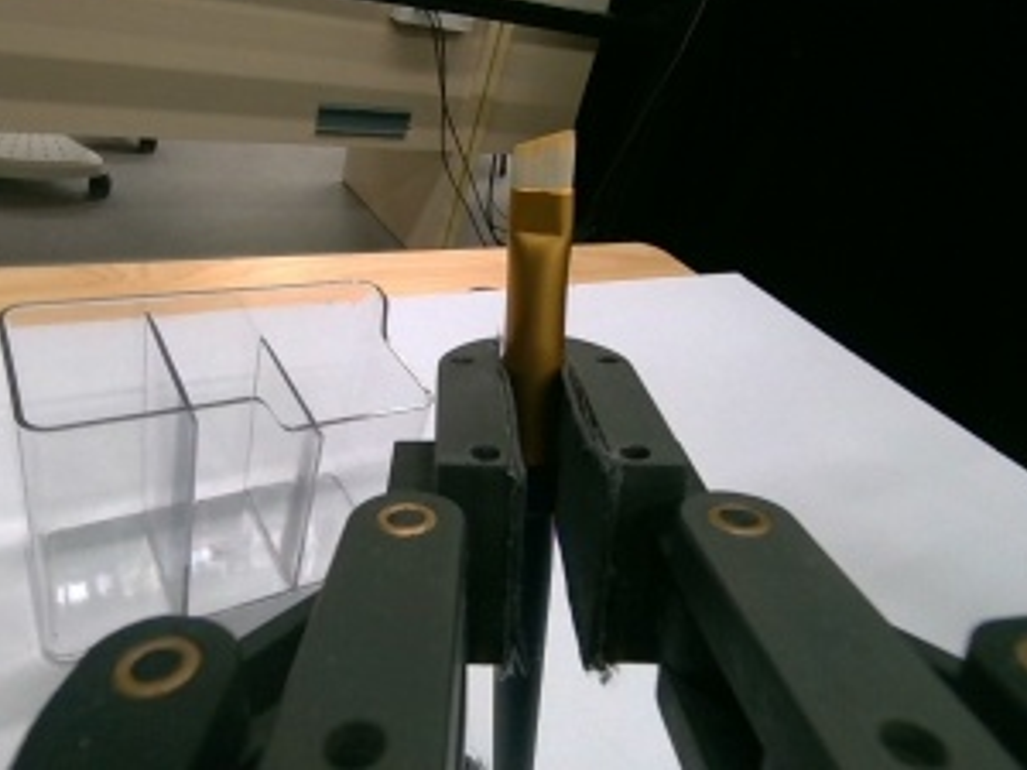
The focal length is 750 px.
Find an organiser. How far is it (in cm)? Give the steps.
Location: (220, 405)
Endpoints: (25, 484), (419, 434)
Size in pixels = sqrt((419 - 25)^2 + (484 - 434)^2) = 397 px
Actual size: about 12.0 cm
Depth = focal length * actual size / size in pixels = 750 * 12.0 / 397 = 22.7 cm
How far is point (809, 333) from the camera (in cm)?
60.5
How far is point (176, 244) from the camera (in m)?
1.68
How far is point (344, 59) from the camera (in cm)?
144.8
